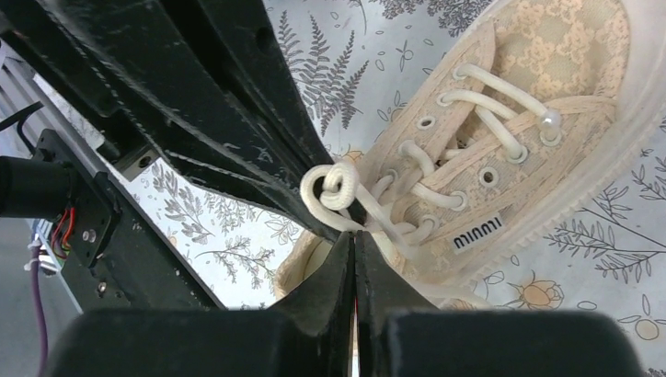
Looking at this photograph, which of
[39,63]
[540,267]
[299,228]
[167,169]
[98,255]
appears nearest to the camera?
[39,63]

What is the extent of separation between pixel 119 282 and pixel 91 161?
0.150 metres

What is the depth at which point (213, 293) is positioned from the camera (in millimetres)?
337

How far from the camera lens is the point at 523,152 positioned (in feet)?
0.526

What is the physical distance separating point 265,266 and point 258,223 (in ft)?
0.108

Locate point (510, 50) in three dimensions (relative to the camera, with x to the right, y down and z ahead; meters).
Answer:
(0.087, -0.068, 0.190)

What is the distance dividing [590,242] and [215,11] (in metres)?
0.197

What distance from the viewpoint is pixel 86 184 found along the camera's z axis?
44.0 cm

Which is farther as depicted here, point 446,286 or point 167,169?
point 167,169

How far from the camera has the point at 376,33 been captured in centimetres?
27.4

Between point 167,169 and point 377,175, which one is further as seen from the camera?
point 167,169

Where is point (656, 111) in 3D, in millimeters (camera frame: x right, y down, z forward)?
(138, -33, 160)

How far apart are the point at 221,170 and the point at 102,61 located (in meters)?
0.061

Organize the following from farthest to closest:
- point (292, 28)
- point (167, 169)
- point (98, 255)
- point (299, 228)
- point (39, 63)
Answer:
1. point (98, 255)
2. point (167, 169)
3. point (292, 28)
4. point (299, 228)
5. point (39, 63)

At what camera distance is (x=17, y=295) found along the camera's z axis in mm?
517

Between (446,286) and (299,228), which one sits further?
(299,228)

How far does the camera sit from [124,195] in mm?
429

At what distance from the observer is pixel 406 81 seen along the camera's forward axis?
25.8cm

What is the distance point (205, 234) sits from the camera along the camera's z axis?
34.5 cm

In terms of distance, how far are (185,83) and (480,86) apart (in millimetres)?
125

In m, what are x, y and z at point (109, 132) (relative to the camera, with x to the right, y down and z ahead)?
(-0.084, -0.021, 0.155)

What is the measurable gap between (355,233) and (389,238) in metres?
0.025

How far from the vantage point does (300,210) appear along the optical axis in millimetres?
156
